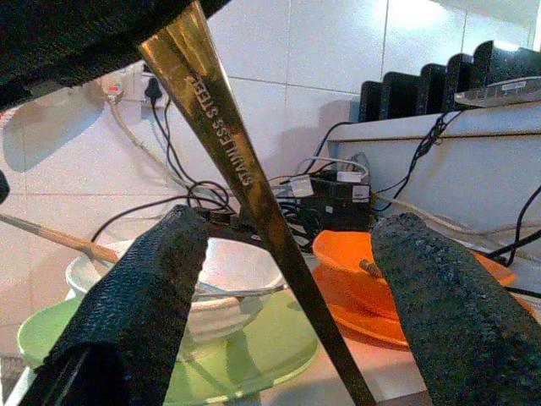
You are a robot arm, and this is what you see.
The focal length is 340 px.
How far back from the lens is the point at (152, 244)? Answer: 0.077 m
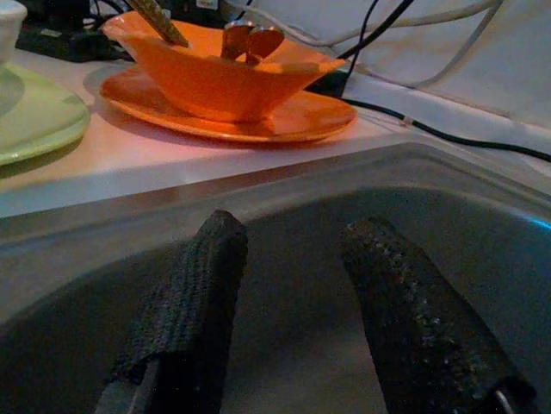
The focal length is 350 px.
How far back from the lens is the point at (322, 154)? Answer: 0.272 m
